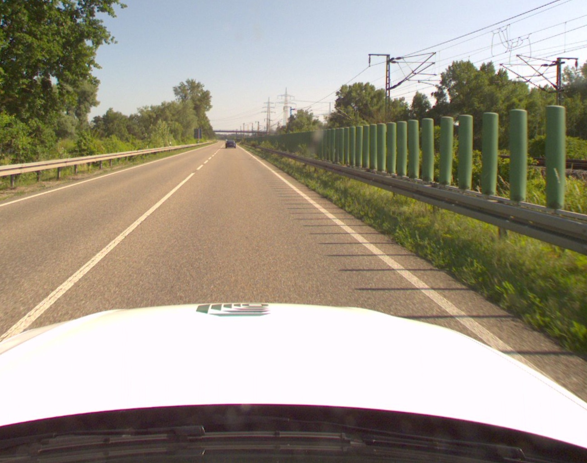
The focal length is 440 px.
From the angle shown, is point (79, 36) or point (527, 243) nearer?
point (527, 243)

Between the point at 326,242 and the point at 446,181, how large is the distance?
2.91 metres

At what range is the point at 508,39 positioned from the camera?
80.2ft

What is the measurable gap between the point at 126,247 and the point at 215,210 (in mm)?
3499

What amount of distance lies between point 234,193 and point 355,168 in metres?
4.15

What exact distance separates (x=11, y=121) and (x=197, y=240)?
46.7 feet

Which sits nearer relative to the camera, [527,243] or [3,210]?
[527,243]

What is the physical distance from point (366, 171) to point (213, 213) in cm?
438

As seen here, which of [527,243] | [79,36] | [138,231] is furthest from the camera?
[79,36]

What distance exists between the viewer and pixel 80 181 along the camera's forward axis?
15.3m

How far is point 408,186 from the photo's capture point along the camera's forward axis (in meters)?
9.04

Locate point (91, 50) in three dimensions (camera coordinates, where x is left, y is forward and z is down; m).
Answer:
(10.03, 19.62, -8.70)

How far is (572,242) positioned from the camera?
4974 millimetres

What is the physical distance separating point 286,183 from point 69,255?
9.96m

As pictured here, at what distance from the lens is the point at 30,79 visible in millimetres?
18757

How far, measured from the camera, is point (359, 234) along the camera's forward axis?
728cm

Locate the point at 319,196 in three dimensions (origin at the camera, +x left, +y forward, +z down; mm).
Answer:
(-631, 11839, -925)

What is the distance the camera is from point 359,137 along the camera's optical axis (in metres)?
13.3

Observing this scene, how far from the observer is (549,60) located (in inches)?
1364

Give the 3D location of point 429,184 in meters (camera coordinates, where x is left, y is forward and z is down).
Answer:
(-2.45, 8.61, -0.90)

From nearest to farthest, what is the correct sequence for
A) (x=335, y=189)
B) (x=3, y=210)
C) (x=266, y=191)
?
(x=3, y=210)
(x=335, y=189)
(x=266, y=191)

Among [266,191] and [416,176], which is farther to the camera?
[266,191]

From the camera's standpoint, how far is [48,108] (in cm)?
1948
